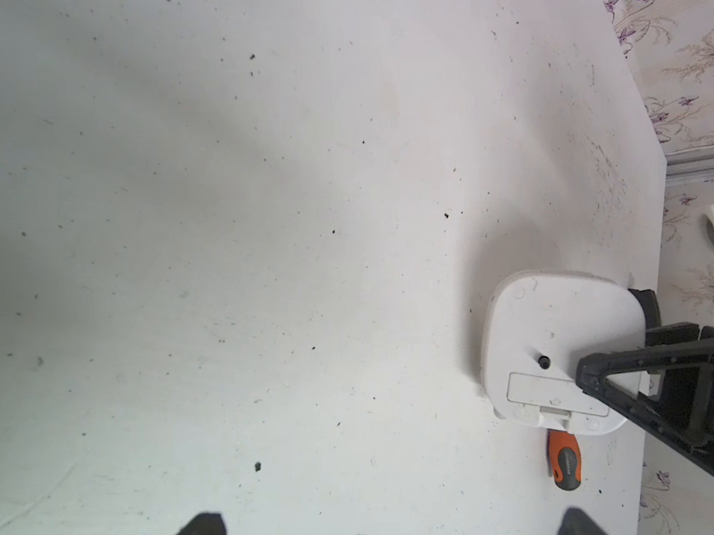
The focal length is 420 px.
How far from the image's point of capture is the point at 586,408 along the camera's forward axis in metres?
0.238

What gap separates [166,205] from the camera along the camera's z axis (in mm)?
157

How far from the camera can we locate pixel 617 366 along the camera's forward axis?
0.221 m

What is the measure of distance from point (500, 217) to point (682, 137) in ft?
2.073

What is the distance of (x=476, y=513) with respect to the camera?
0.926ft

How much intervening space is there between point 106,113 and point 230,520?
14.5 cm

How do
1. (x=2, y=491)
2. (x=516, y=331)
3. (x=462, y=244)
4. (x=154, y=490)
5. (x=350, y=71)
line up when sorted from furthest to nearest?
1. (x=462, y=244)
2. (x=516, y=331)
3. (x=350, y=71)
4. (x=154, y=490)
5. (x=2, y=491)

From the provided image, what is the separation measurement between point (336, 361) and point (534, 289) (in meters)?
0.126

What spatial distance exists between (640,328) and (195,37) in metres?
0.259

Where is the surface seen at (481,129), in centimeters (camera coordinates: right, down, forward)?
(8.8, -9.0, 29.7)

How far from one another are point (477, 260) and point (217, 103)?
190 millimetres

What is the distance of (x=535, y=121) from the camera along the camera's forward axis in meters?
0.357

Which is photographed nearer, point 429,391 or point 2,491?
point 2,491

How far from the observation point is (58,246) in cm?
13.7

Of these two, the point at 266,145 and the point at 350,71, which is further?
the point at 350,71

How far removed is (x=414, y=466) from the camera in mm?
241

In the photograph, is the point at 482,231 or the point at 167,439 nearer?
the point at 167,439

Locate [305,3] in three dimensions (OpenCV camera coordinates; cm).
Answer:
(-2.2, -11.1, 19.9)

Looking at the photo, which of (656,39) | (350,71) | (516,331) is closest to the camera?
(350,71)

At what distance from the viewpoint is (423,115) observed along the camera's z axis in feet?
0.833

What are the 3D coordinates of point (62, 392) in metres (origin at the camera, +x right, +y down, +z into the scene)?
(-0.089, 0.036, 0.136)

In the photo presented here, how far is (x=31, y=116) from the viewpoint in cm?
13.4

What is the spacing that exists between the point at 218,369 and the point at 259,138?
8.9 cm
